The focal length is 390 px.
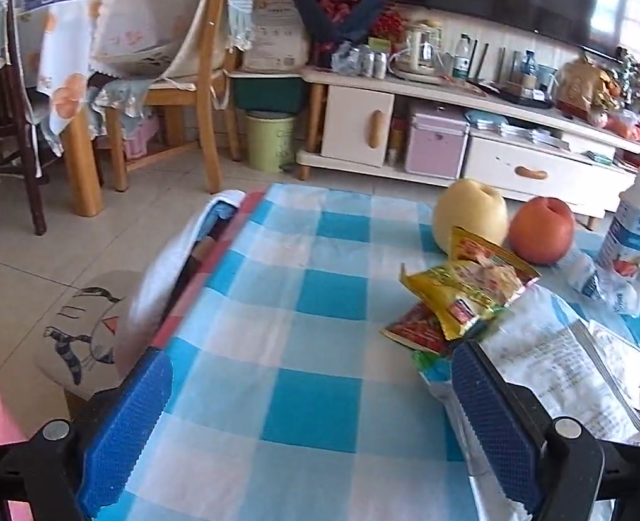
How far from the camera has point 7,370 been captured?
2.206 feet

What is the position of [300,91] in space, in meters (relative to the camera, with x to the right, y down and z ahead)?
(-0.073, -0.649, 1.388)

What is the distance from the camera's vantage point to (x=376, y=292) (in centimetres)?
32.5

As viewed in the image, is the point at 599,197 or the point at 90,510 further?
the point at 599,197

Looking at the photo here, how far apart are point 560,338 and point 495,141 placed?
128.1cm

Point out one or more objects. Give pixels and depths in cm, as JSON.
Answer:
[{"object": "flat white printed bag", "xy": [569, 369], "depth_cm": 19.8}, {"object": "red wrapper", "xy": [418, 324], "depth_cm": 27.5}]

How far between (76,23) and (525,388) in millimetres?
1335

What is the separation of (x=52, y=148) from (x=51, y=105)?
0.588 ft

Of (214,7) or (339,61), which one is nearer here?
(214,7)

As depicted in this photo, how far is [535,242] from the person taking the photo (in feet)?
1.18

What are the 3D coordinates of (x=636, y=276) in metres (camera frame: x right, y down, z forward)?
(0.400, 0.026, 0.367)

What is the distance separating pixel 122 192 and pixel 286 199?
120.9 cm

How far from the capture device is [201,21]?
103.0cm

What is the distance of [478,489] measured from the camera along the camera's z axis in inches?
7.08

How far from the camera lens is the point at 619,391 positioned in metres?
0.19

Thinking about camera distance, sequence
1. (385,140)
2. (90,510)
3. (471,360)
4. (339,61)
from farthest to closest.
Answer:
(385,140), (339,61), (471,360), (90,510)

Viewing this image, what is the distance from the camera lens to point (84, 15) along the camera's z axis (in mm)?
848

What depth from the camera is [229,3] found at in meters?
1.01
